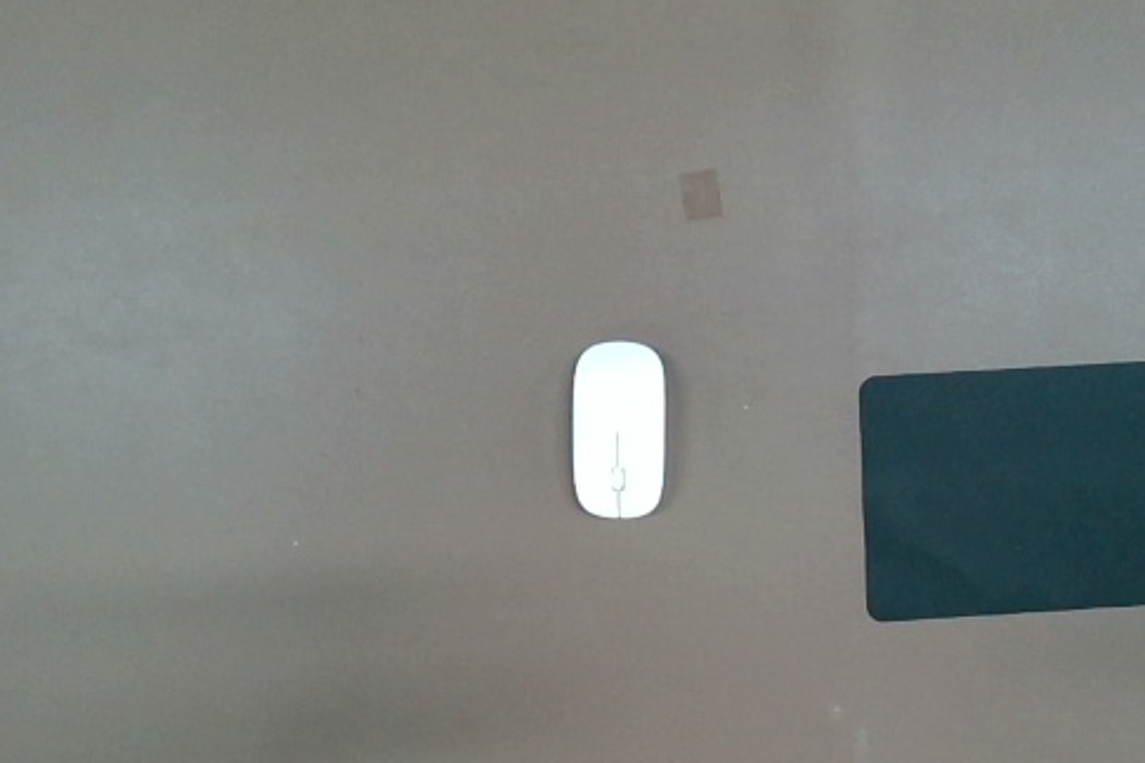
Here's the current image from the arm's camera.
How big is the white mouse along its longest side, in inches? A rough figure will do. Around 4 inches, longest side.
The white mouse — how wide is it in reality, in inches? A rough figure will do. I'd put it at 2 inches.
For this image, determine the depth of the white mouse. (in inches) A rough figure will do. 23 inches, roughly.
